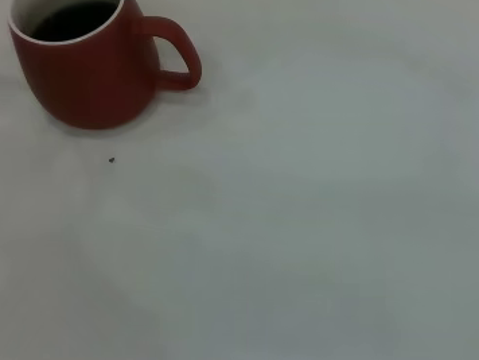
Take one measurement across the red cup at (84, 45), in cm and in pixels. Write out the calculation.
Actual size ≈ 9.1 cm
Edges: (26, 77), (143, 15)
Size in pixels = √((143 − 26)² + (77 − 15)²) = 132 px
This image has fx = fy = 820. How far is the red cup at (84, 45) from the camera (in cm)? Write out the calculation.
Distance = focal length × actual size / size in pixels = 820 × 9.1 / 132 = 56.5 cm
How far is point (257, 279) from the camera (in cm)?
54.0
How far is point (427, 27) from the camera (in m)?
0.649
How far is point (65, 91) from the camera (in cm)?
56.2
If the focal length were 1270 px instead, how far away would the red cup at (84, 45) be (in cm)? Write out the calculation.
Distance = focal length × actual size / size in pixels = 1270 × 9.1 / 132 = 87.6 cm
